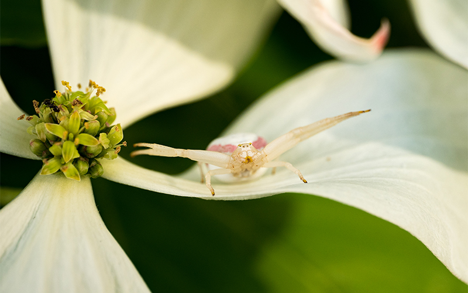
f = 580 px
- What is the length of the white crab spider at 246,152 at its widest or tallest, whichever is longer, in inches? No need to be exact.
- 1 inch.
